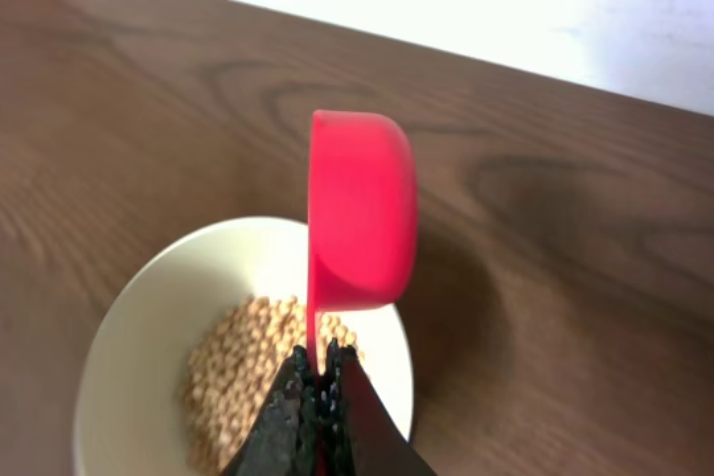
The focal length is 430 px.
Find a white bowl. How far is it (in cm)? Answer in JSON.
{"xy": [239, 258], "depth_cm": 25.0}
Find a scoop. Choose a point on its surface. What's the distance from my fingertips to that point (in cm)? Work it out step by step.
Where the fingertips would meet: at (307, 393), depth ≈ 9.5 cm
Scoop: at (362, 202), depth ≈ 9.8 cm
Forward = object depth - fingertip depth = 9.8 - 9.5 = 0.3 cm
Right of the fingertips ≈ 1.3 cm
Down from the fingertips ≈ -4.2 cm
Total distance = √(forward² + right² + down²) = √(0.3² + 1.3² + (-4.2)²) = 4.4 cm
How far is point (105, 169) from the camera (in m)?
0.436
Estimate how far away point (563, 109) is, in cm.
32.2
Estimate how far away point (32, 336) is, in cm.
37.0
